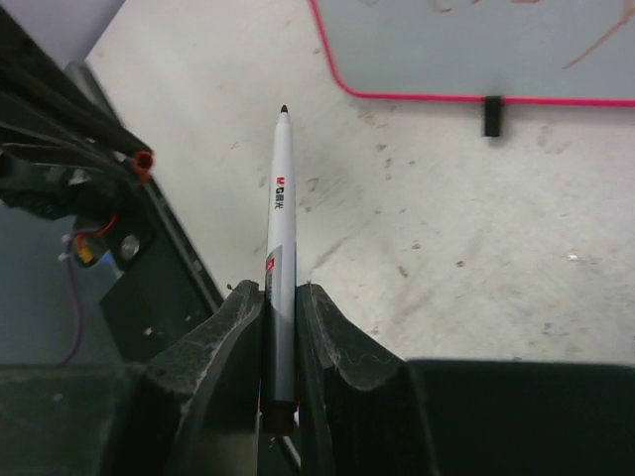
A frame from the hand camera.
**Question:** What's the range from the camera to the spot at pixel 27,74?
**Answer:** The depth of the spot at pixel 27,74 is 8.0 inches.

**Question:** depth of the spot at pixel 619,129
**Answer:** Seen from the camera, the spot at pixel 619,129 lies at a depth of 12.0 inches.

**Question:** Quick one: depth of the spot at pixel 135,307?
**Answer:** The scene depth at the spot at pixel 135,307 is 19.5 inches.

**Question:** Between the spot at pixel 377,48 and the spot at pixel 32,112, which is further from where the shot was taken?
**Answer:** Of the spot at pixel 32,112 and the spot at pixel 377,48, the more remote from the camera is the spot at pixel 377,48.

